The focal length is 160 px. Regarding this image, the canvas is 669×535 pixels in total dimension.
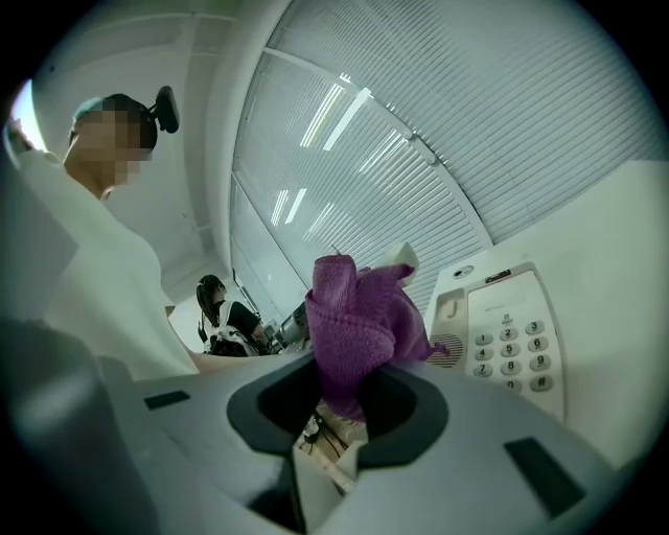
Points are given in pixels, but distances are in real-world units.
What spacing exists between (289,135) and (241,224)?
4.480ft

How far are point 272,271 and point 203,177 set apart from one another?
8.152 feet

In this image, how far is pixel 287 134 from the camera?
0.727m

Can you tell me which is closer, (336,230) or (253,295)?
(336,230)

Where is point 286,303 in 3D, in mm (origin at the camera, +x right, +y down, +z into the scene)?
(-565, 416, 1797)

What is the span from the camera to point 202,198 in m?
2.515

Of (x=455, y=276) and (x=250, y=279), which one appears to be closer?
(x=455, y=276)

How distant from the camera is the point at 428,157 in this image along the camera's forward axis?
39.1 centimetres

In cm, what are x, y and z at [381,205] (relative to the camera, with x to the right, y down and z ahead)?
(18.8, -25.8, 60.7)

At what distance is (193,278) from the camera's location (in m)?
3.600

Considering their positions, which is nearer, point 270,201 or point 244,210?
point 270,201

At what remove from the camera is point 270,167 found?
954 mm

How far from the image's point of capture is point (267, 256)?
1.584 m

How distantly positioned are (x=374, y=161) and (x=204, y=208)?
3871 mm

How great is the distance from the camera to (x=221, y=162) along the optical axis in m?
1.446

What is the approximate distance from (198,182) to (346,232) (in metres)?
3.245

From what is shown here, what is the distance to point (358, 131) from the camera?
51.0cm

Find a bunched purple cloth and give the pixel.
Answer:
(358, 308)
